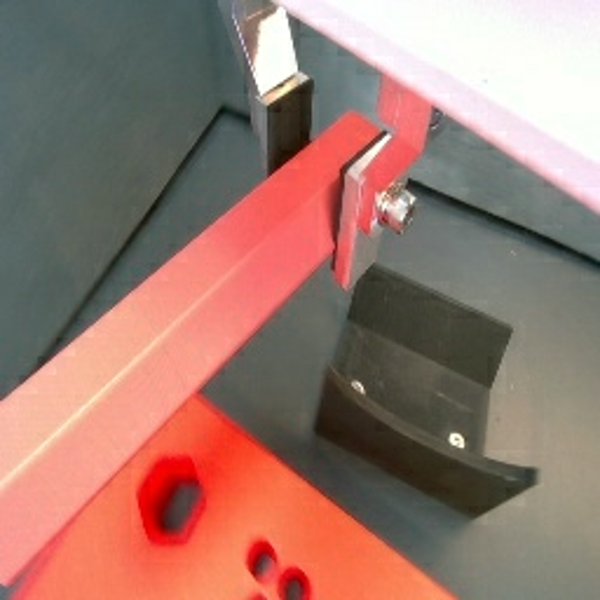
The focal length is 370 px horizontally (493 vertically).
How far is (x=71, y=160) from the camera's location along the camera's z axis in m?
0.305

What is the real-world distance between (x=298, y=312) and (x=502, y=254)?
206 mm

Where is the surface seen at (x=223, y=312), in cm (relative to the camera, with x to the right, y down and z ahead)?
(-2.2, 0.3, 11.7)

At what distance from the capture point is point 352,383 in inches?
10.98

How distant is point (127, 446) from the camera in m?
0.109

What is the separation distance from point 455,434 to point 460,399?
0.085 feet

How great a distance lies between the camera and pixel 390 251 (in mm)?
350

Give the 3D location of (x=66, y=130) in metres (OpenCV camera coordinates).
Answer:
(-0.189, -0.108, 0.303)

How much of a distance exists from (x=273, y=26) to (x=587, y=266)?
14.57 inches

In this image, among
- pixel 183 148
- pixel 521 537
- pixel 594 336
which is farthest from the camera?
pixel 183 148

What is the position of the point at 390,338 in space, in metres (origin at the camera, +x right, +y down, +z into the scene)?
(0.080, 0.022, 0.300)

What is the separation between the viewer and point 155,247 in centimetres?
34.1

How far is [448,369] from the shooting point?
0.291 metres

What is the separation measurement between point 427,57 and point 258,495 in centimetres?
18.5

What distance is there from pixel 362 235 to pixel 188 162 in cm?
30.6

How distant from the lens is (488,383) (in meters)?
0.285

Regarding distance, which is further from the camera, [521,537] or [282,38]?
[521,537]

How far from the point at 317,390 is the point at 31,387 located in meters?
0.211

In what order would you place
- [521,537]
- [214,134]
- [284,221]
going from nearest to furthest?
[284,221], [521,537], [214,134]

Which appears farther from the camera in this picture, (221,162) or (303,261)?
(221,162)

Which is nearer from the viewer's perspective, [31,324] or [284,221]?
[284,221]

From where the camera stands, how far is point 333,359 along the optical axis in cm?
29.8

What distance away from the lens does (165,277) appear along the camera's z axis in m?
0.116
